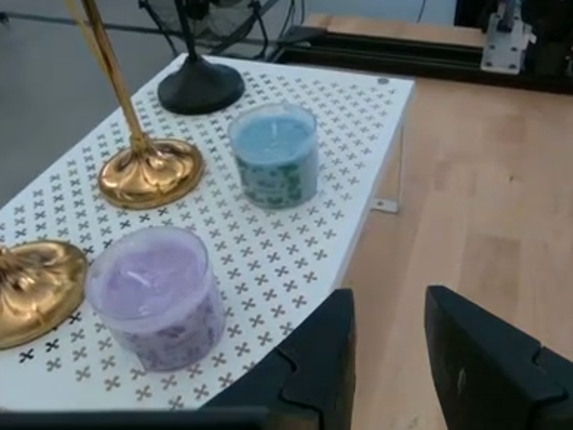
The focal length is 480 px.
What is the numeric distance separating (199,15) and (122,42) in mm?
698

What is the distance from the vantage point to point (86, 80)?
102.25 inches

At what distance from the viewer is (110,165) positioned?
323mm

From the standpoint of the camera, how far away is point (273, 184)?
0.902ft

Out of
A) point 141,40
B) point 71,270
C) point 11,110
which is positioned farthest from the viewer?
point 141,40

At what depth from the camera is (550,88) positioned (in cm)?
59.7

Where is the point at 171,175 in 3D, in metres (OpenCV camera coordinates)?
(-0.071, -0.024, 0.309)

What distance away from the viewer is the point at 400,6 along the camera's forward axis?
9.442ft

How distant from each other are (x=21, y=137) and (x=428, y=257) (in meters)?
2.281

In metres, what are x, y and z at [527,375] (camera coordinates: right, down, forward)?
(0.033, 0.022, 0.061)

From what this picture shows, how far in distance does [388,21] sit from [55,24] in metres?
3.009

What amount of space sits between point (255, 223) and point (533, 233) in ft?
0.957

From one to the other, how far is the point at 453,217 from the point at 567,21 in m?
0.309

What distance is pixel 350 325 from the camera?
0.084 metres

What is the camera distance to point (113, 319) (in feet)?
0.649

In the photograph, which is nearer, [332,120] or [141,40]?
[332,120]

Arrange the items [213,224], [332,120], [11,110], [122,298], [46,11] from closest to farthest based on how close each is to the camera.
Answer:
[122,298]
[213,224]
[332,120]
[11,110]
[46,11]

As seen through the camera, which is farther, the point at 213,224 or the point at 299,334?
the point at 213,224

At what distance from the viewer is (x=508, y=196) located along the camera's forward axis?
47.0cm

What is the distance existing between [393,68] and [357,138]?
0.383 m

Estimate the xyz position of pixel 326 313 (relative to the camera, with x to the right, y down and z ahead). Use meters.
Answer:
(0.008, 0.018, 0.089)

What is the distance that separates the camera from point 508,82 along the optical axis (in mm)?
614
